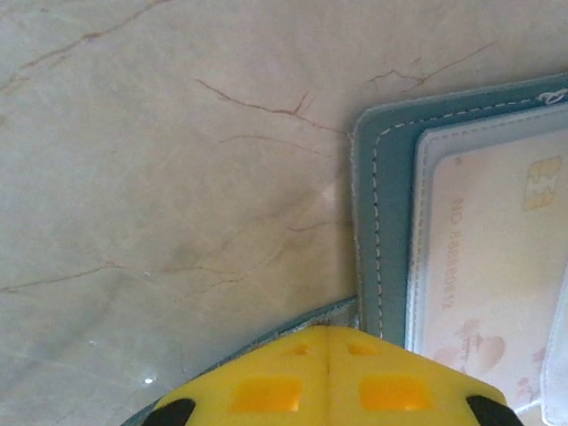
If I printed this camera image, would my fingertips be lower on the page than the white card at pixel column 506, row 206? yes
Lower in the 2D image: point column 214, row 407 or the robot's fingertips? point column 214, row 407
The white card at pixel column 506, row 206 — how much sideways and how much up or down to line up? 37 mm to the right / 29 mm up
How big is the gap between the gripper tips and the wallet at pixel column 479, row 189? around 46 mm
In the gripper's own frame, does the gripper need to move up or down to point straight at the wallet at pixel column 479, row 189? up
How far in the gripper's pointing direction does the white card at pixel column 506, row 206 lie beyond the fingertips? around 11 mm
